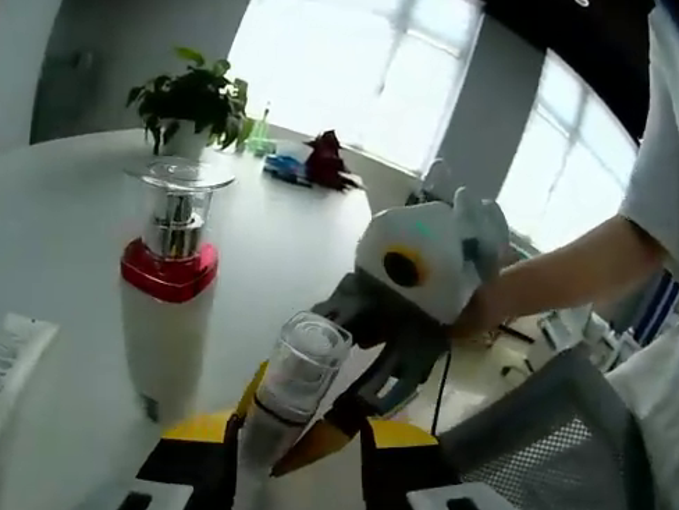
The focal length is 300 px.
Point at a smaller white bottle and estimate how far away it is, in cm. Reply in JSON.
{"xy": [310, 353], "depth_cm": 10.7}
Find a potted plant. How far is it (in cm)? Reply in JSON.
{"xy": [187, 109], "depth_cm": 66.2}
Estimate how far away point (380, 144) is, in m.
2.072
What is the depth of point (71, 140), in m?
0.750
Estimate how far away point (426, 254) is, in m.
0.143
